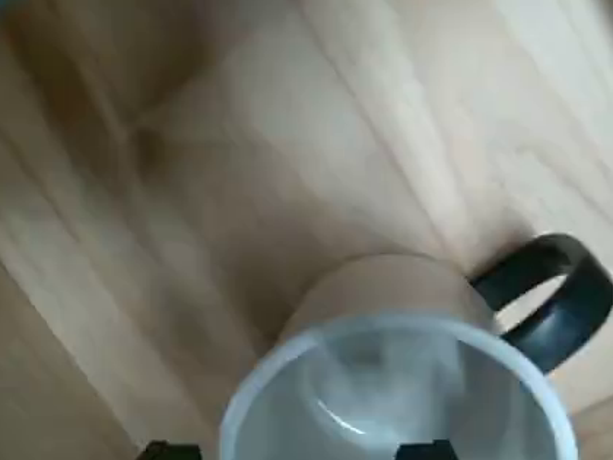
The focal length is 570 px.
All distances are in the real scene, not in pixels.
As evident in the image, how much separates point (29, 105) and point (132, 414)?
0.13 metres

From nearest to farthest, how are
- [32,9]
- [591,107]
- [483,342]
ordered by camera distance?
[483,342], [591,107], [32,9]

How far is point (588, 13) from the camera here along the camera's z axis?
0.19 m

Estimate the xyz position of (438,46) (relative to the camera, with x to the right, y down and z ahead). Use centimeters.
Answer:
(4.7, -6.4, 20.3)

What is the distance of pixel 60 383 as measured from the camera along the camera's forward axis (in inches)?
9.17

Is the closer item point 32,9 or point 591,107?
point 591,107

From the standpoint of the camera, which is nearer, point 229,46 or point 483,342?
point 483,342

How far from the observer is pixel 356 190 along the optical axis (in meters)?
0.22

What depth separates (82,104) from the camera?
22.4cm

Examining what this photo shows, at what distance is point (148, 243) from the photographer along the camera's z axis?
231mm

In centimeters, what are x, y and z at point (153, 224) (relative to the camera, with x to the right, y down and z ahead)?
(-6.1, -0.2, 23.0)

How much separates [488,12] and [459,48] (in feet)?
0.05

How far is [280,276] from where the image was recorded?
0.741ft

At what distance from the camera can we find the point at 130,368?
0.799 ft

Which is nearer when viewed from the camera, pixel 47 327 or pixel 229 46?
pixel 229 46

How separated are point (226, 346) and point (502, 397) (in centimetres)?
11.3

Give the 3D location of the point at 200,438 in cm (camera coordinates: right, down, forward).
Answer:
(-4.7, 9.3, 24.5)

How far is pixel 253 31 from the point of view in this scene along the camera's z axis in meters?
0.21

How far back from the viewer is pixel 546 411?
0.437 feet

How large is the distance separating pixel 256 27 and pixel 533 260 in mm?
128

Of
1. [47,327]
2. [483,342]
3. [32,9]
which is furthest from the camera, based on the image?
[47,327]

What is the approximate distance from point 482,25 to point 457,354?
0.387 ft

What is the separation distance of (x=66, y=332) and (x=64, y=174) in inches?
2.65
